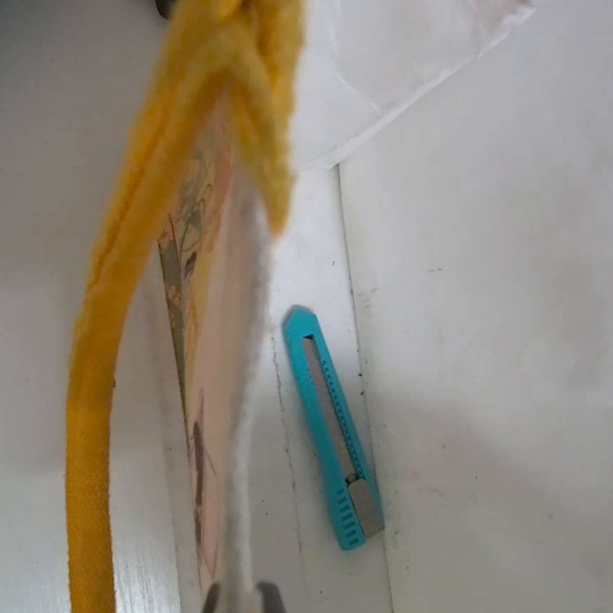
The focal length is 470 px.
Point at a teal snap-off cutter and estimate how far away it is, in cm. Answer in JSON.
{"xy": [347, 478], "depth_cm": 30.1}
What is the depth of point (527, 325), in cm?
22.4
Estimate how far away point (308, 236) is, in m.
0.301
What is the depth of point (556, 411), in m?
0.220
